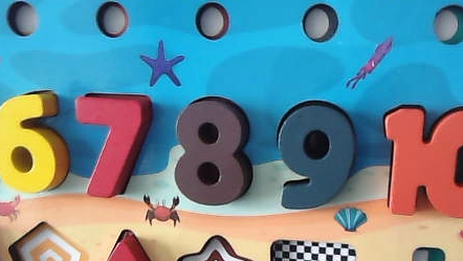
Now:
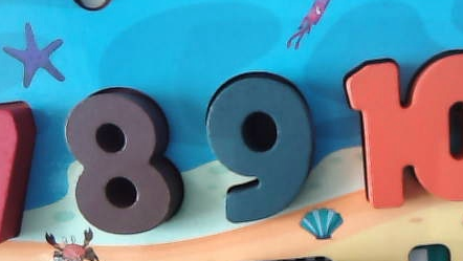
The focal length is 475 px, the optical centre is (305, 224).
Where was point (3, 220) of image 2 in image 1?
[117, 180]
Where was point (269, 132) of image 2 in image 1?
[323, 146]
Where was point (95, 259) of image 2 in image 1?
[177, 220]
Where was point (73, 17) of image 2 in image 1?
[195, 41]
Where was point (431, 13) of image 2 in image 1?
[455, 76]
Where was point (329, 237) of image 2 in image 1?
[354, 230]
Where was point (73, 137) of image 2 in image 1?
[182, 129]
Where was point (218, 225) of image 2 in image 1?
[273, 208]
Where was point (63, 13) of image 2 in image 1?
[188, 37]
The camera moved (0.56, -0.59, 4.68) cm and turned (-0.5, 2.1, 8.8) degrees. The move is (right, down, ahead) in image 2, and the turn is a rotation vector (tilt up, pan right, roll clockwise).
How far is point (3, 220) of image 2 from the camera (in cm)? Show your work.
Same point in image 1: (117, 180)
Lens distortion: small
Corrected for the turn = (117, 180) rotated by (0.5, -2.1, -8.8) degrees = (92, 206)
Disparity in x = 92 − 3 = 89 px
Pixels from centre = 92 − 305 = -213 px
Depth = (focal length × move right − pixels from centre × move ahead) ÷ disparity = (475 × 0.56 − (-213) × 4.68) ÷ 89 = (266 − (-996.84)) ÷ 89 = 1262.84 ÷ 89 = 14.2 cm
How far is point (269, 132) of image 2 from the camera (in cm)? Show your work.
Same point in image 1: (323, 146)
Lens distortion: small
Corrected for the turn = (323, 146) rotated by (0.5, -2.1, -8.8) degrees = (293, 141)
Disparity in x = 293 − 269 = 24 px
Pixels from centre = 293 − 305 = -12 px
Depth = (focal length × move right − pixels from centre × move ahead) ÷ disparity = (475 × 0.56 − (-12) × 4.68) ÷ 24 = (266 − (-56.16)) ÷ 24 = 322.16 ÷ 24 = 13.4 cm
